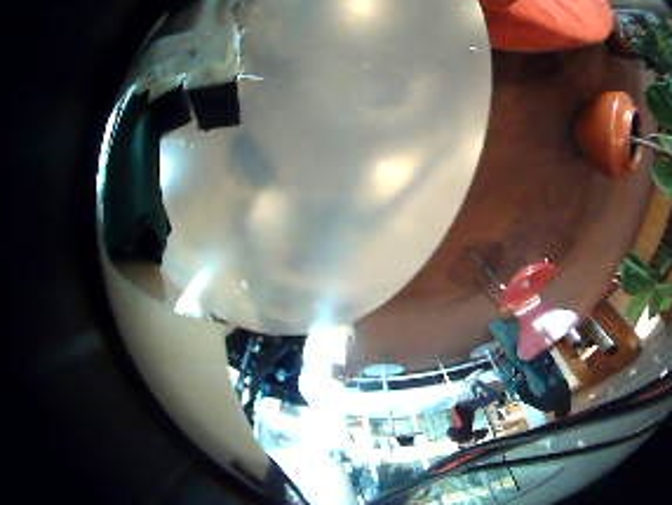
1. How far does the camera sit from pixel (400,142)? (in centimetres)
14.7
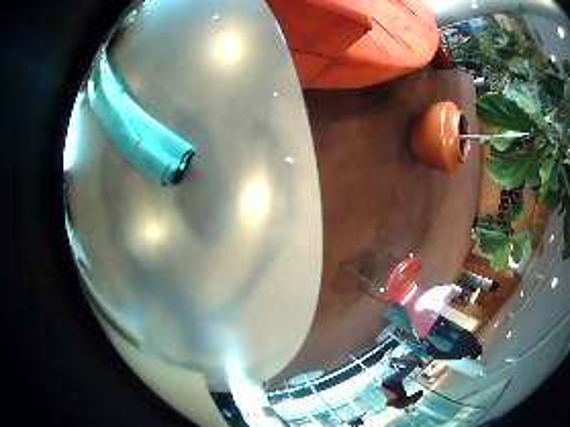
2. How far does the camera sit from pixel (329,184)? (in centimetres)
98.0
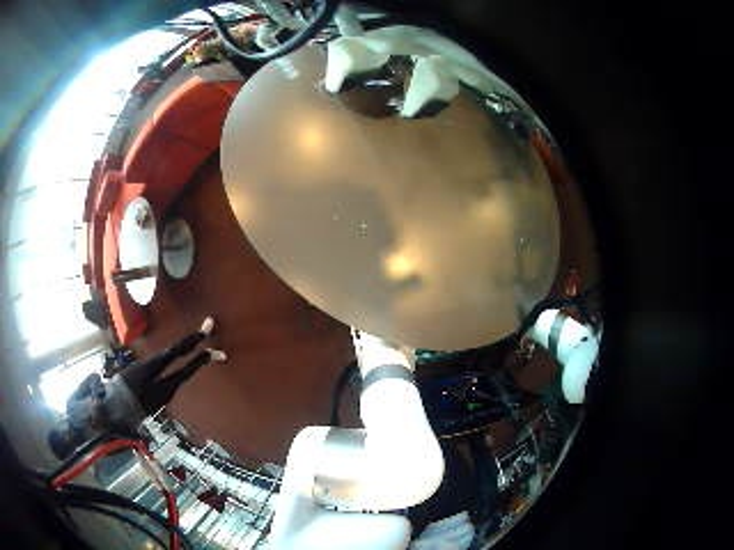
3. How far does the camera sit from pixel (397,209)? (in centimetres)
22.7
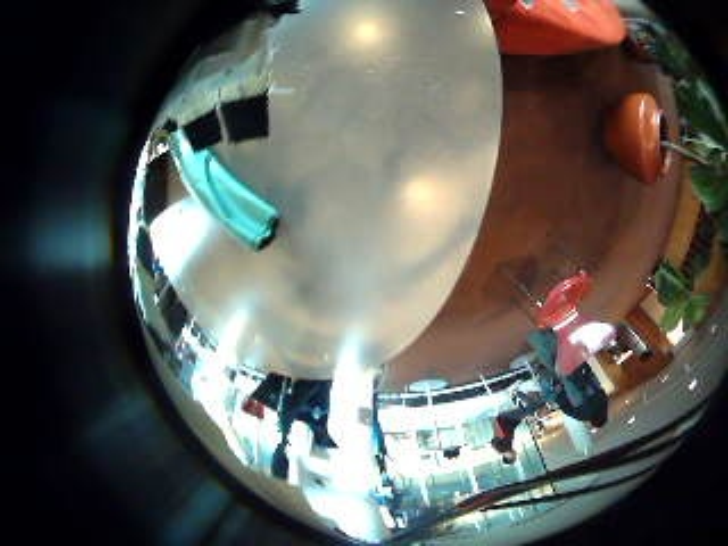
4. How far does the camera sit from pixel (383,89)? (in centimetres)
8.2
